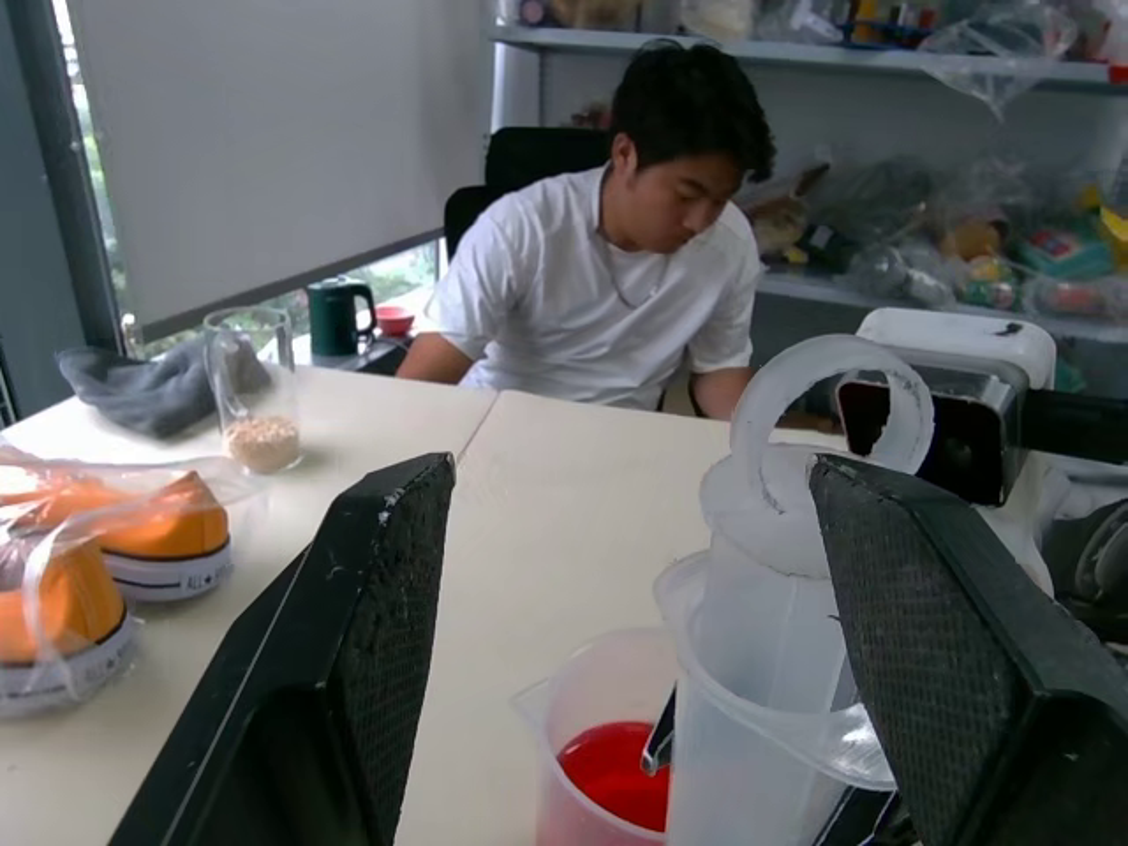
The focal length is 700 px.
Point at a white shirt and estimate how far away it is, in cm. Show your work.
Location: (531, 307)
Endpoints: (450, 266), (751, 307)
Size in the image = √((751 - 450)² + (307 - 266)²) = 304 px
True size ≈ 46.7 cm
Distance = focal length × true size / size in the image = 700 × 46.7 / 304 = 107.5 cm
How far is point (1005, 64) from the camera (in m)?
1.227
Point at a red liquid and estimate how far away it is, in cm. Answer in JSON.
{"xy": [601, 762], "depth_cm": 27.6}
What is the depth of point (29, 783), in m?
0.309
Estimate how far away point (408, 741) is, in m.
0.076
